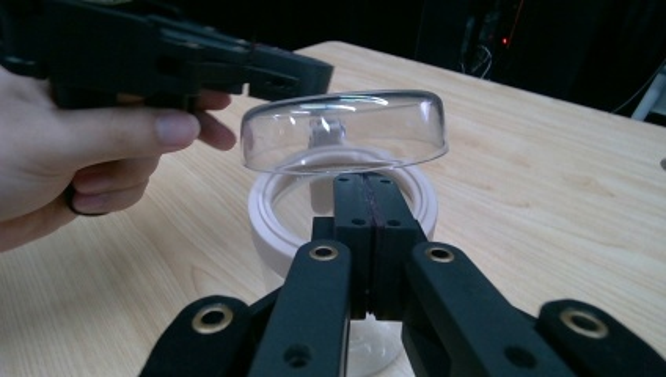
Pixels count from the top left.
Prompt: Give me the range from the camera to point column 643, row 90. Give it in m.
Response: 1.282

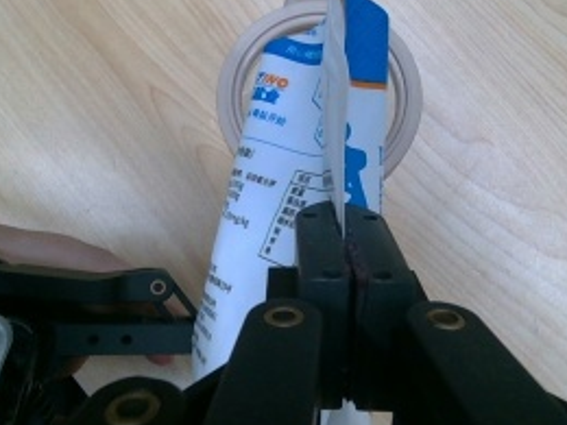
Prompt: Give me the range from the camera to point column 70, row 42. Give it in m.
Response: 0.292

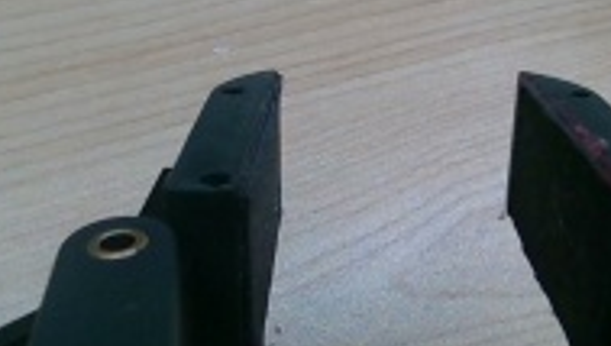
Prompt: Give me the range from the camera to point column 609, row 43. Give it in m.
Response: 0.189

